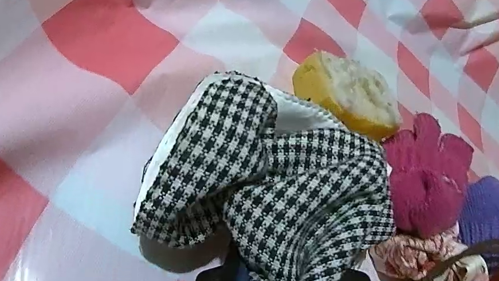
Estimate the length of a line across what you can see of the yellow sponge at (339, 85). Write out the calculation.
True size ≈ 7.5 cm
Edge pixels: (301, 62), (401, 123)
Apparent size = √((401 - 301)² + (123 - 62)²) = 117 px
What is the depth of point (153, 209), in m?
0.09
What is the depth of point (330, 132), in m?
0.10
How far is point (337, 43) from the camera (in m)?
0.28
